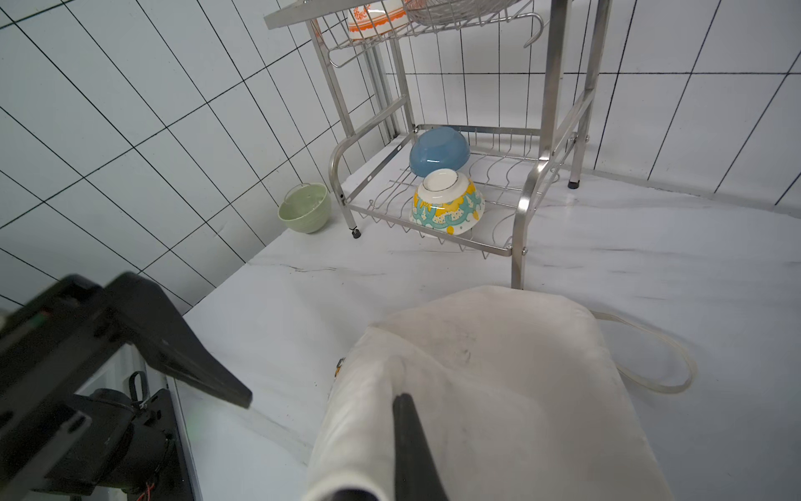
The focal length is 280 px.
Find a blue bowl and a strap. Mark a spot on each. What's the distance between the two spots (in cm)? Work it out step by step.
Blue bowl: pixel (440, 150), depth ≈ 48.9 cm
Strap: pixel (643, 381), depth ≈ 27.8 cm
Gap in the image plane ≈ 32.8 cm
Depth gap = 48.9 − 27.8 = 21.1 cm
Total distance = √(gap in the image plane² + depth gap²) = √(32.8² + 21.1²) = 39.0 cm
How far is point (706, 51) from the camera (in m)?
0.332
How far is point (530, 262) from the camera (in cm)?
40.3
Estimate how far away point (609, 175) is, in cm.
47.8
